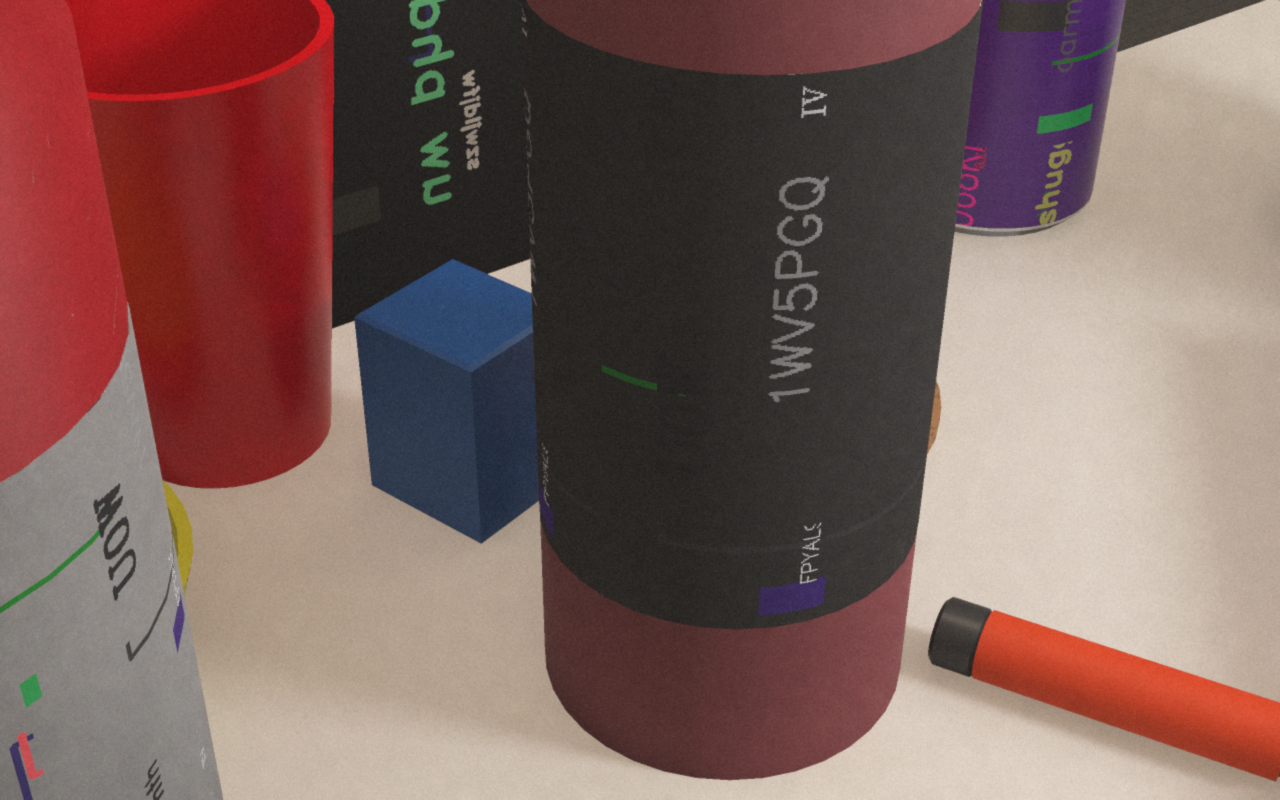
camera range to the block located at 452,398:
15 inches
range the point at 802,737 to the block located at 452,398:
4 inches
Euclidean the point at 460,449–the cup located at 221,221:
3 inches
